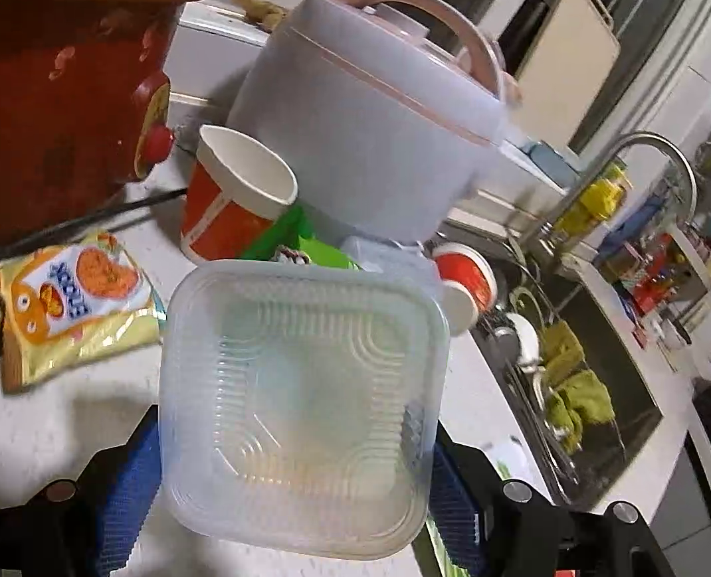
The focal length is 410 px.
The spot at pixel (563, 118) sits 80.0 centimetres from the camera.
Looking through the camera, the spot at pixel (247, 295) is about 9.7 centimetres away.
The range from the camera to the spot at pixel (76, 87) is 14.0 centimetres.
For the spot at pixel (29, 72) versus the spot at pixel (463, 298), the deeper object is the spot at pixel (463, 298).
